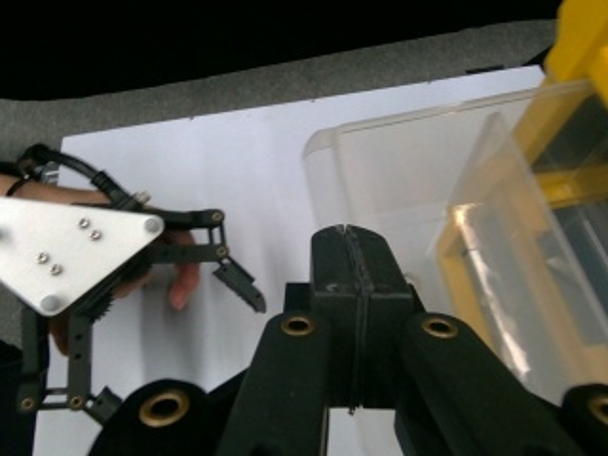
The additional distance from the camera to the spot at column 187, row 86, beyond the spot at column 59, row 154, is 1.027 meters.
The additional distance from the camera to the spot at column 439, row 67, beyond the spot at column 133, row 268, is 0.997 meters.
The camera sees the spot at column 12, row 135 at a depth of 1.189 meters.
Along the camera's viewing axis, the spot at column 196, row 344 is 0.319 meters out.
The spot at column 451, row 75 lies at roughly 1.222 meters from the camera.
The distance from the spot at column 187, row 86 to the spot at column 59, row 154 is 1.121 meters.
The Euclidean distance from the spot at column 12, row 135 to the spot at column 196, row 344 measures 1.212 meters.
